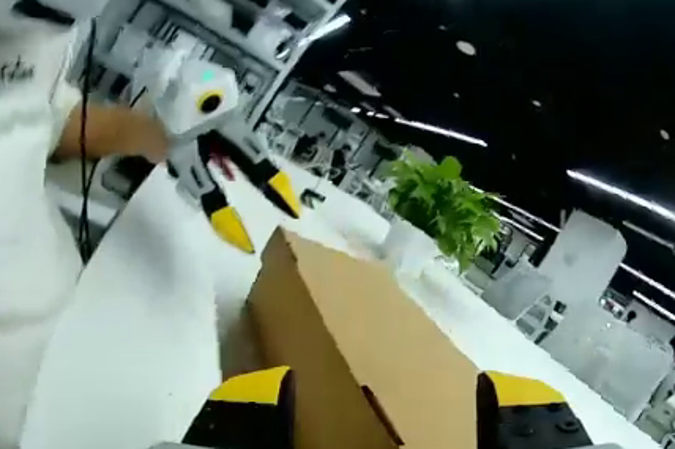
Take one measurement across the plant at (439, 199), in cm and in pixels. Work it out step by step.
Real size: about 34.8 cm
Endpoints: (399, 159), (488, 248)
Size in the image = sqrt((488 - 399)^2 + (248 - 159)^2) = 126 px
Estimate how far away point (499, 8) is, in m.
2.204
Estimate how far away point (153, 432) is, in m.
0.130
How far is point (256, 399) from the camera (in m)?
0.082
